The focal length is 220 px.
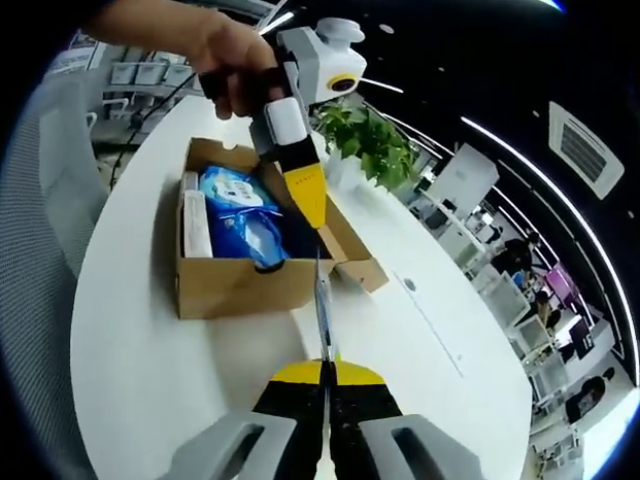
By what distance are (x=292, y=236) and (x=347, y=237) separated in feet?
0.497

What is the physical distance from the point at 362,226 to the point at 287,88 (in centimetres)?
48.4

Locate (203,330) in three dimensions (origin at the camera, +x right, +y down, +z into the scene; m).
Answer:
(-0.118, 0.088, 0.183)

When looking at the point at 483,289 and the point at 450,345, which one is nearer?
the point at 450,345

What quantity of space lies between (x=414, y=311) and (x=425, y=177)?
599.0 cm

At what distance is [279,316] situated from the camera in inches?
9.62

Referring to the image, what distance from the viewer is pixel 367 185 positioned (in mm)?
1015

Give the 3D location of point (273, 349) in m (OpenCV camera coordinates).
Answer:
(-0.050, 0.116, 0.207)

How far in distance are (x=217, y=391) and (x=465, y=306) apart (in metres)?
0.720

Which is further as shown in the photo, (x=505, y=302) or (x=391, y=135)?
(x=505, y=302)

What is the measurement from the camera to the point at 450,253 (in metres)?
2.729

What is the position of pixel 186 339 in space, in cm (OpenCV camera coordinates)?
(-13.0, 9.2, 16.5)

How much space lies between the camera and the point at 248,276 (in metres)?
0.177

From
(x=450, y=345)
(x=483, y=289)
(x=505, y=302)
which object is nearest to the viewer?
(x=450, y=345)

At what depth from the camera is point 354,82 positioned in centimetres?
16.1

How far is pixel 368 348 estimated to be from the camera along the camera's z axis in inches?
10.61

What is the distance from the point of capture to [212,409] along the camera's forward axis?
12.7 centimetres

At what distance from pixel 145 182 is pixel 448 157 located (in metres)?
6.520

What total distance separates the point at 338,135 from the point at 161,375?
72.3 centimetres

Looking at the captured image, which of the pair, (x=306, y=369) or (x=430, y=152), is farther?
(x=430, y=152)

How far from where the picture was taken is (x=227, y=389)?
14.9 cm

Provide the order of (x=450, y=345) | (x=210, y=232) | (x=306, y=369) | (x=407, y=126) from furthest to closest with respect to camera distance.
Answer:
(x=407, y=126) > (x=450, y=345) > (x=210, y=232) > (x=306, y=369)

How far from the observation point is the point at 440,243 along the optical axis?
2858mm
